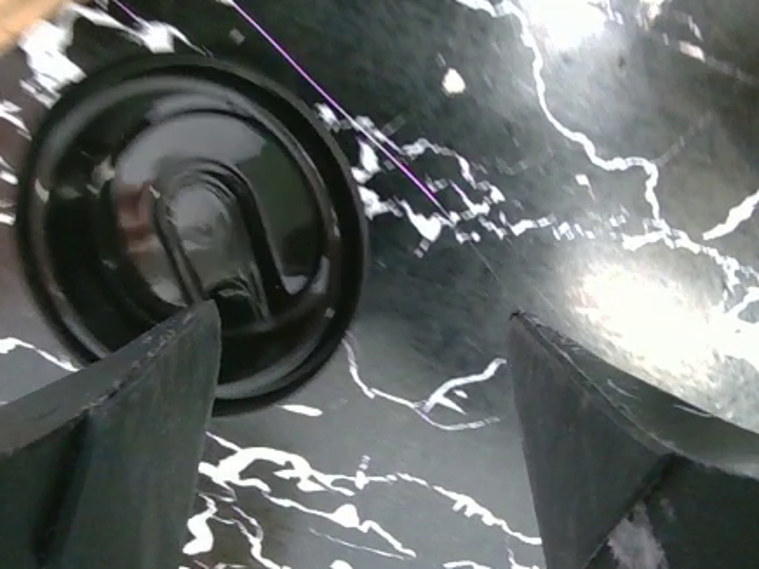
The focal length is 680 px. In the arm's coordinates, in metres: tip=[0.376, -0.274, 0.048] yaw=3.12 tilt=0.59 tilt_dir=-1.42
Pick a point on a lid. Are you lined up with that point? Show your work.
Lid: pixel (181, 185)
Spot straight below the gripper: (382, 275)
Offset right in the picture ≈ -0.054 m
Offset up in the picture ≈ 0.023 m
Picture right, in the arm's axes = (cos(yaw), sin(yaw)) = (cos(3.12), sin(3.12)) = (-1.000, 0.022)
Picture up, in the arm's axes = (-sin(yaw), cos(yaw)) = (-0.022, -1.000)
Move = offset right × picture right + offset up × picture up = -0.054 × (-1.000, 0.022) + 0.023 × (-0.022, -1.000) = (0.053, -0.024) m
New position = tip + move = (0.376, -0.274) + (0.053, -0.024) = (0.429, -0.298) m
Length of the move = √(0.053² + (-0.024)²) = 0.058 m
Lined up (within 0.02 m)? 0.058 ≥ 0.02, so no
